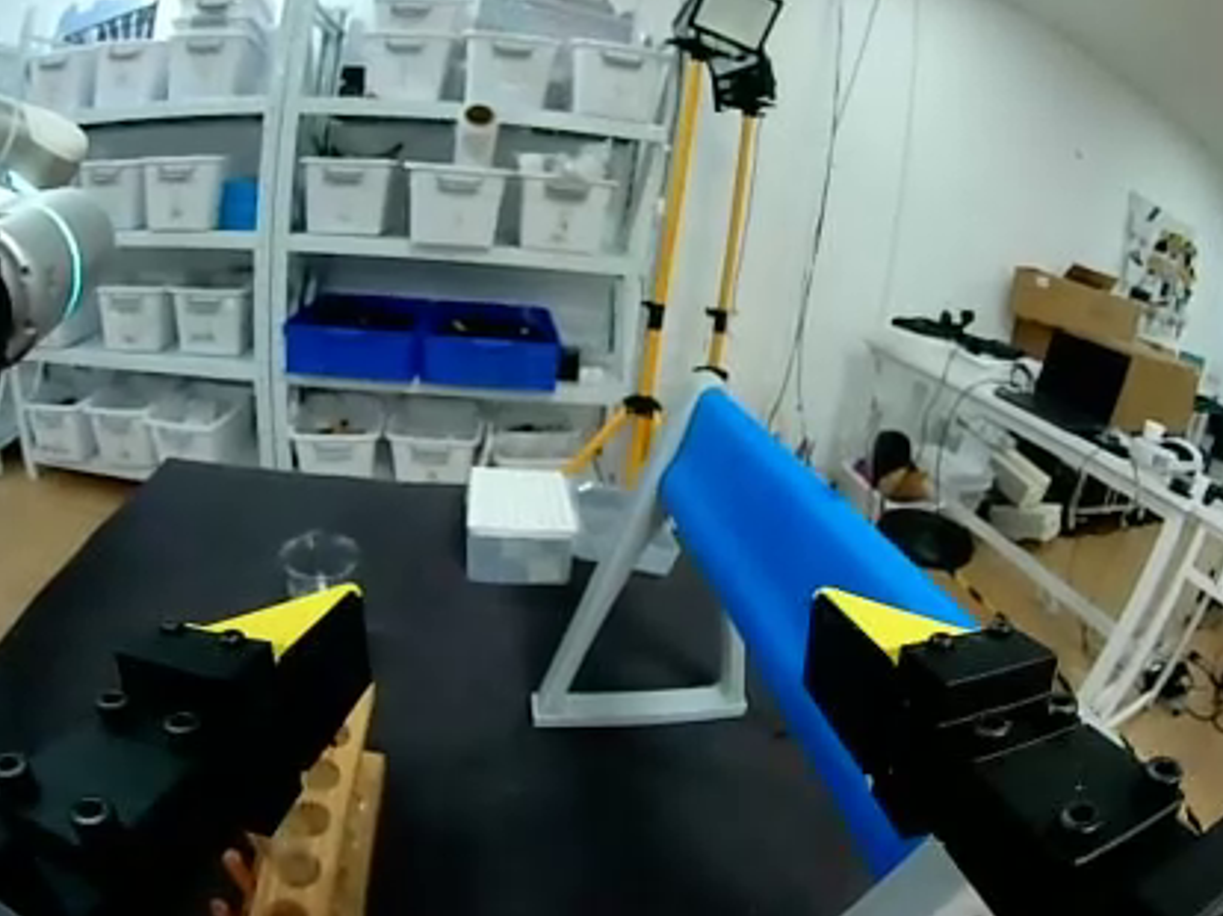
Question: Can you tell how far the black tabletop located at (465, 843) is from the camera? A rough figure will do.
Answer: Approximately 30 centimetres.

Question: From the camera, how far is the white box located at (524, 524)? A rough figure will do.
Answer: Approximately 57 centimetres.

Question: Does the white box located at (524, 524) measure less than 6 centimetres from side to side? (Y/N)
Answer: N.

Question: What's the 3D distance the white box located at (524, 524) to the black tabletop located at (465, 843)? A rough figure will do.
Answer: Approximately 31 centimetres.

